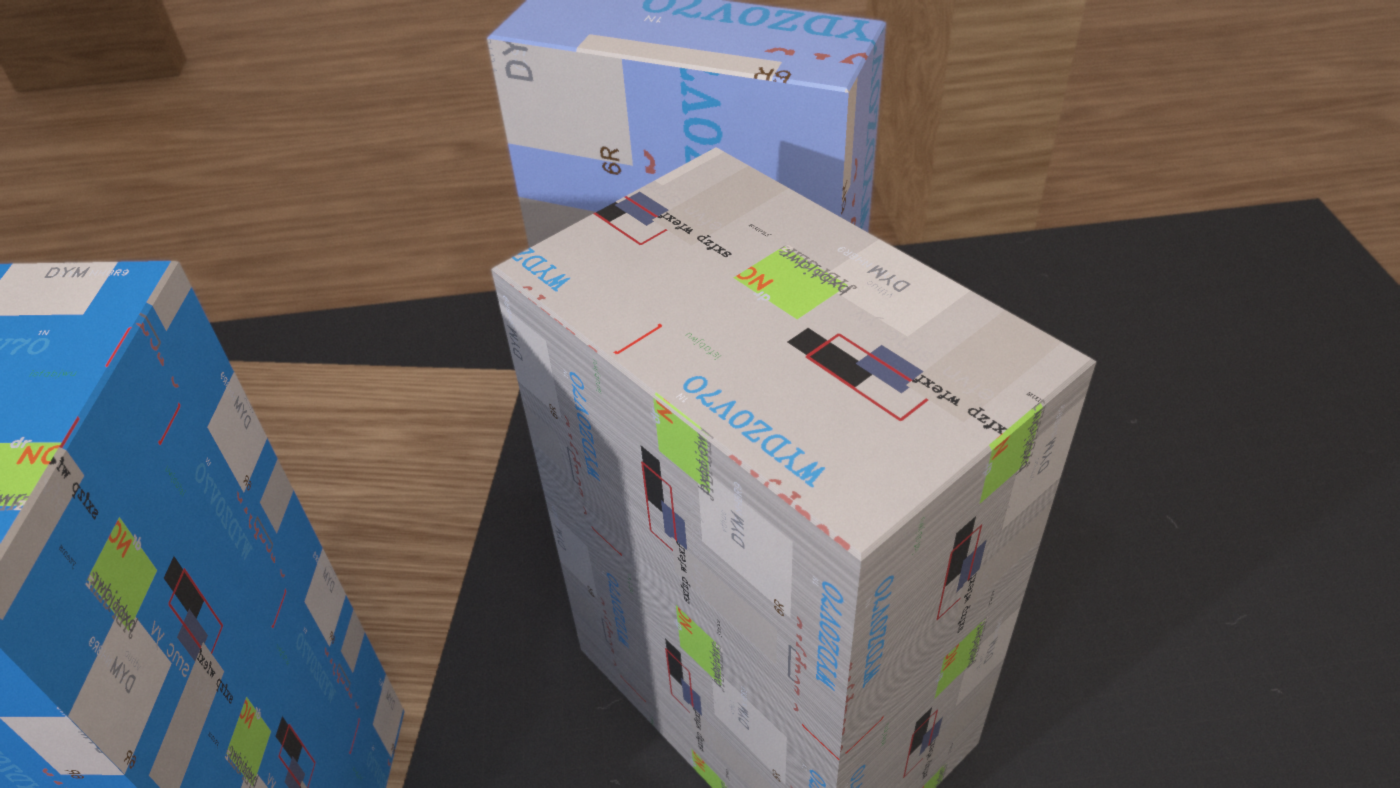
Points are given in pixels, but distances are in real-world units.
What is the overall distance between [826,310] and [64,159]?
197.5 centimetres

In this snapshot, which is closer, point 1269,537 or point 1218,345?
point 1269,537

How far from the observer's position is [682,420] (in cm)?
19.3

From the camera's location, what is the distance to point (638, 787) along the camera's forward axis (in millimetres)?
306

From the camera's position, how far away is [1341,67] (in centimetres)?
182.5

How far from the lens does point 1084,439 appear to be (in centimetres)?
39.1

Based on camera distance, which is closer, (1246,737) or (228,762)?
(228,762)

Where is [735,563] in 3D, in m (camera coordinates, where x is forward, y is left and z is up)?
(0.208, -0.007, -0.033)

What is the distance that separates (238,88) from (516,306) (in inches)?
77.86

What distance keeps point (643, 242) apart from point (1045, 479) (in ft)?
0.323

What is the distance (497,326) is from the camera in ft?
1.478

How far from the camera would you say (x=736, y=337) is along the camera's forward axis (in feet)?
0.680

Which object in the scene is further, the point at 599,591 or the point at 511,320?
the point at 599,591

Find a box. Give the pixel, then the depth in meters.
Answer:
(786, 475), 0.182 meters

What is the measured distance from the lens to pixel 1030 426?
19.3 cm

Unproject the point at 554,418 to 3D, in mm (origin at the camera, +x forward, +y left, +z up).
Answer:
(245, 34, -6)

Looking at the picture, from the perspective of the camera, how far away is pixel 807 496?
179 millimetres

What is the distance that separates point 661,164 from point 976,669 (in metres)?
0.157
